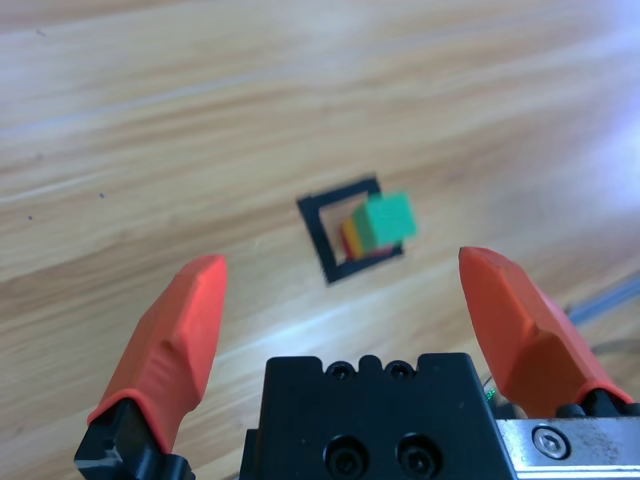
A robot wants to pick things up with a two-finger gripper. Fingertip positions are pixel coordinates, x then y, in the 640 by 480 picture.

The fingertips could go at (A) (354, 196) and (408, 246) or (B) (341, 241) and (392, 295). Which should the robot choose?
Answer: A

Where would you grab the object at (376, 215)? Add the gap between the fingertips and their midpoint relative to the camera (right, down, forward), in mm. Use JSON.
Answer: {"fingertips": [[342, 215], [413, 239]], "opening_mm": 77, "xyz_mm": [58, -15, 388]}

